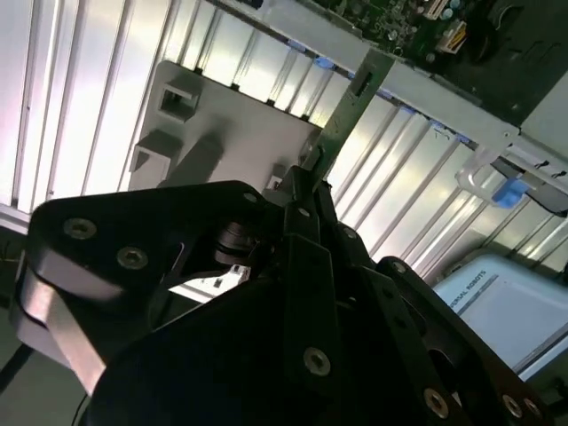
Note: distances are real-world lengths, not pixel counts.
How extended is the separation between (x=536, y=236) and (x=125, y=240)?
1.656ft

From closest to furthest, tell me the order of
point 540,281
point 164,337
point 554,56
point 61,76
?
1. point 164,337
2. point 554,56
3. point 61,76
4. point 540,281

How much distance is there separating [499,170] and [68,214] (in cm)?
26.1

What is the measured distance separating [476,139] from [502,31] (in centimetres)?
12.1

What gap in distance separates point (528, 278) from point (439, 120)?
34.2 cm

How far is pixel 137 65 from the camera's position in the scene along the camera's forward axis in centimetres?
35.5

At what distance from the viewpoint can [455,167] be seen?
1.299 ft

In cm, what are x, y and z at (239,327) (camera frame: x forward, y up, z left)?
(7.1, -2.4, 0.9)

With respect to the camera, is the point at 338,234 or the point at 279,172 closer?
the point at 338,234

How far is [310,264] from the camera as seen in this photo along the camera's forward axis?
0.297 ft

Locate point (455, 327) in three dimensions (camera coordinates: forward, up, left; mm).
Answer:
(100, -33, -50)

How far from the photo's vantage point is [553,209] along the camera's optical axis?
0.783 feet

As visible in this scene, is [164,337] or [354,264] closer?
[164,337]

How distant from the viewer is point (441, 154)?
0.389m

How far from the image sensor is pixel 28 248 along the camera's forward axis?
0.069 metres

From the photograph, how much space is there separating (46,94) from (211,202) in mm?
379

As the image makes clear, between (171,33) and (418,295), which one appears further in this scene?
(171,33)

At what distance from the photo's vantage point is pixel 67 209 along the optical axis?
75 millimetres

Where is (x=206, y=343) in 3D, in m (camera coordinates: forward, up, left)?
(0.064, -0.024, 0.014)

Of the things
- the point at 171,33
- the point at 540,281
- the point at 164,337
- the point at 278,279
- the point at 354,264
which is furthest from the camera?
the point at 540,281

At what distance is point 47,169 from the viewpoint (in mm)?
418

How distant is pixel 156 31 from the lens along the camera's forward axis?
0.338 meters

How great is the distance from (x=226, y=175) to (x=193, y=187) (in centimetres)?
30.4
